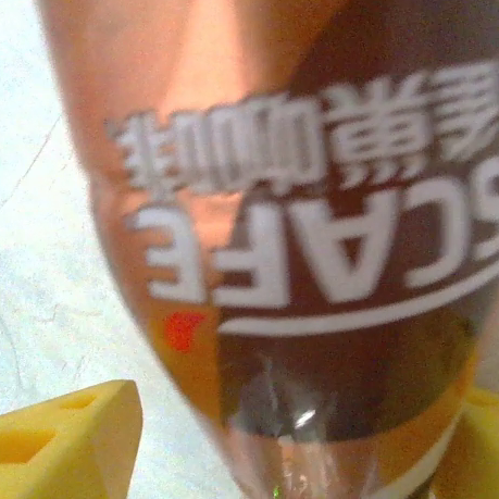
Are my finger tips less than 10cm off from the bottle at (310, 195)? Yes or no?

Yes.

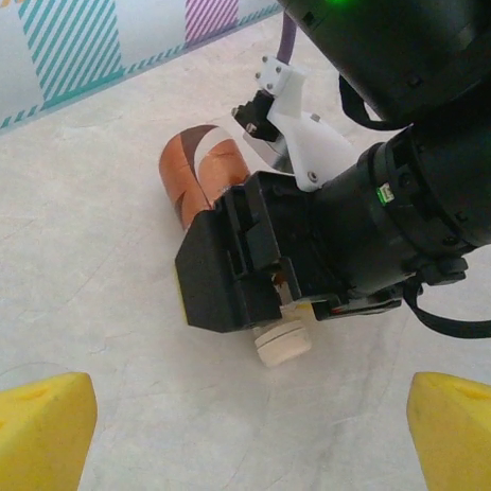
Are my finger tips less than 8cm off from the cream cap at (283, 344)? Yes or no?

No.

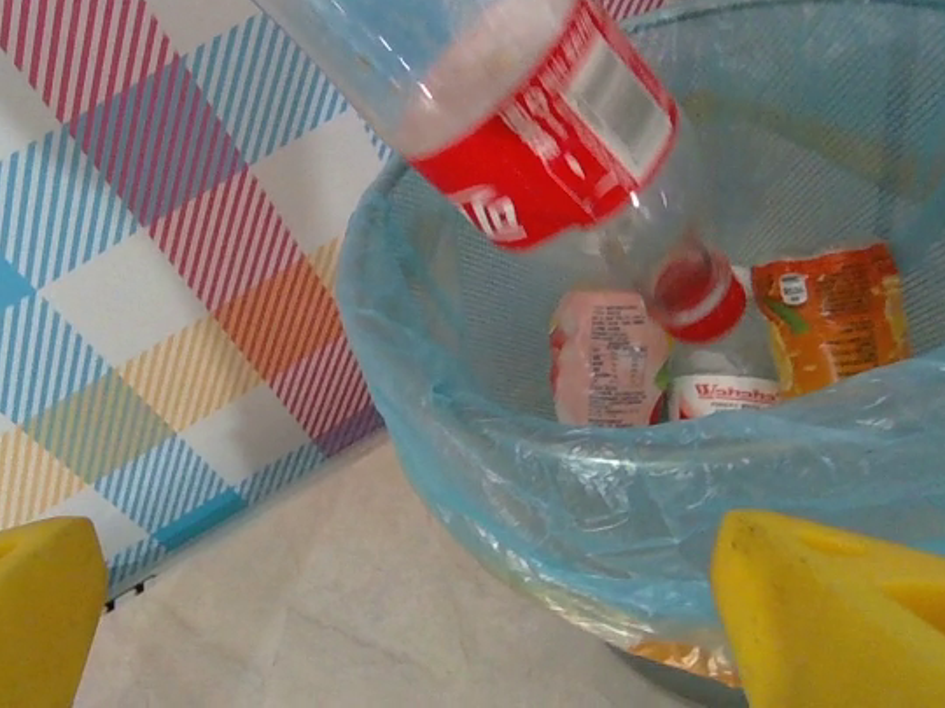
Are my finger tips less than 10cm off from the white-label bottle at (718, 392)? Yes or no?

No.

